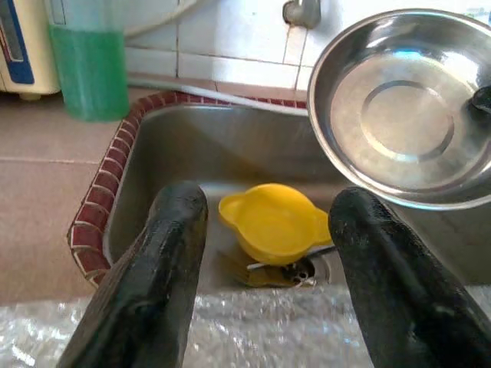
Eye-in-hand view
What's the yellow bowl's width? A rough figure will do.
=> 109 mm.
